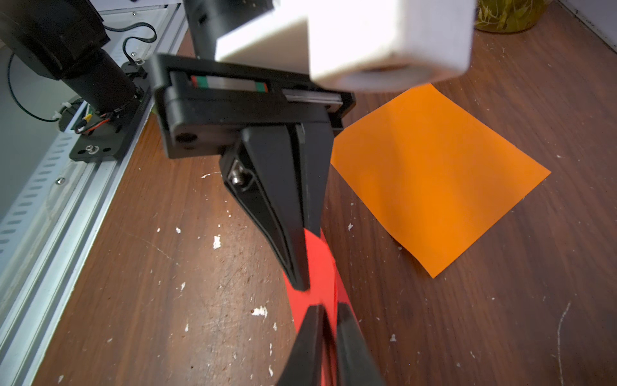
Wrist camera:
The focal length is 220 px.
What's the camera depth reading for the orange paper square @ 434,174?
256 millimetres
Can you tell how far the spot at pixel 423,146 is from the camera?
275 millimetres
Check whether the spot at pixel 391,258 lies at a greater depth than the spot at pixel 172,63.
yep
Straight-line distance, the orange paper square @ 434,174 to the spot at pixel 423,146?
39 millimetres
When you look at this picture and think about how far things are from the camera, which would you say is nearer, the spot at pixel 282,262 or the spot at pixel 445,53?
the spot at pixel 445,53
